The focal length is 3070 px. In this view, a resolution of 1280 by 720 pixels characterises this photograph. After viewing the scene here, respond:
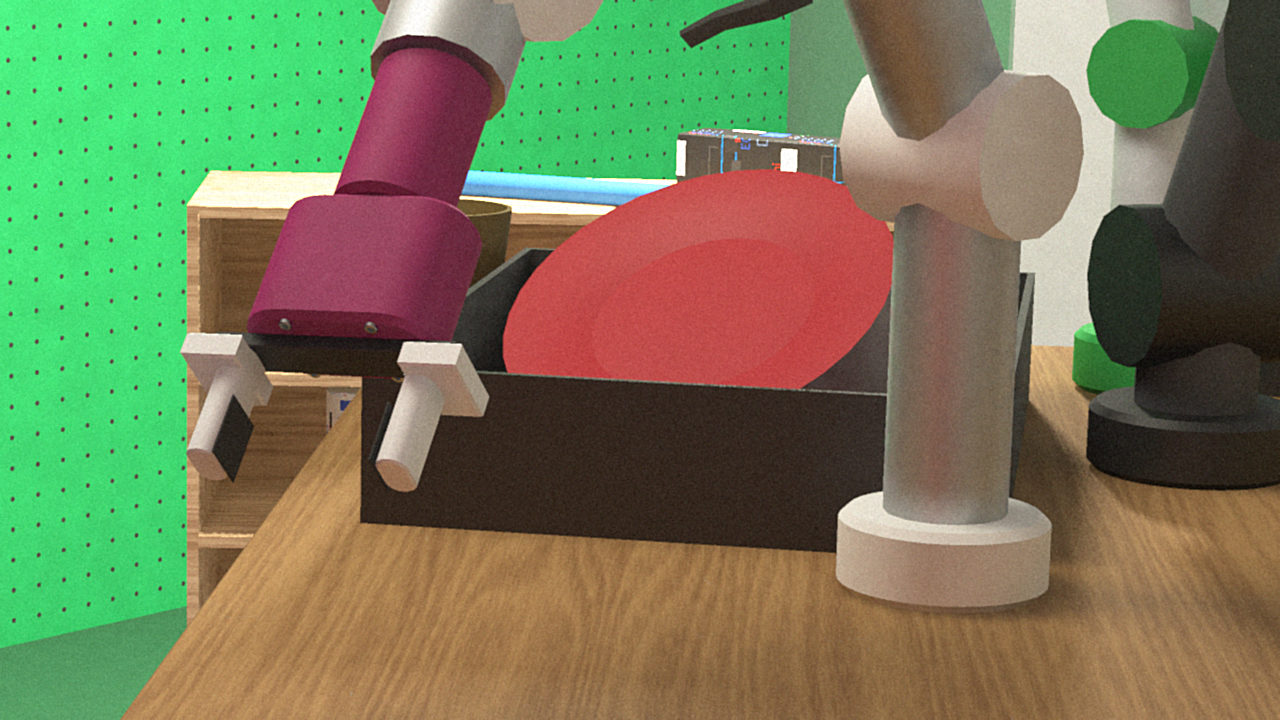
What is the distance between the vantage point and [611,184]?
123.21 inches

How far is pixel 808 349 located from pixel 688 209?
0.15 m

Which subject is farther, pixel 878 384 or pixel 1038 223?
pixel 878 384

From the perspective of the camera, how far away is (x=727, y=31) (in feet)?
18.37

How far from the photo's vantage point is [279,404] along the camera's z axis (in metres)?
3.38

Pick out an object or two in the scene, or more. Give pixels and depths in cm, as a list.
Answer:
- plate (708,285): 161.4 cm

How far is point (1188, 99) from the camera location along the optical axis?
176.7 centimetres

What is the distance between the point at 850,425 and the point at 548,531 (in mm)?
151

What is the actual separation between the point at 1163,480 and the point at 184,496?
11.059 feet

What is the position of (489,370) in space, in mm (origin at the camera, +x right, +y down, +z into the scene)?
(-84, 6, 1711)

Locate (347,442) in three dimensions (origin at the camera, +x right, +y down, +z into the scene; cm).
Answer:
(-15.4, 4.4, 162.3)

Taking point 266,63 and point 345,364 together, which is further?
point 266,63

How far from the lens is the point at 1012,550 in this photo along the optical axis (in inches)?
51.61

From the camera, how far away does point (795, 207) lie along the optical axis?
1632 millimetres

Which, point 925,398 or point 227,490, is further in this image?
point 227,490

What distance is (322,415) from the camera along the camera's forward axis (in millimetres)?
3385

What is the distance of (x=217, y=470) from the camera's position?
1.10m

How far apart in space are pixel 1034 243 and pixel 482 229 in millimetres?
3364
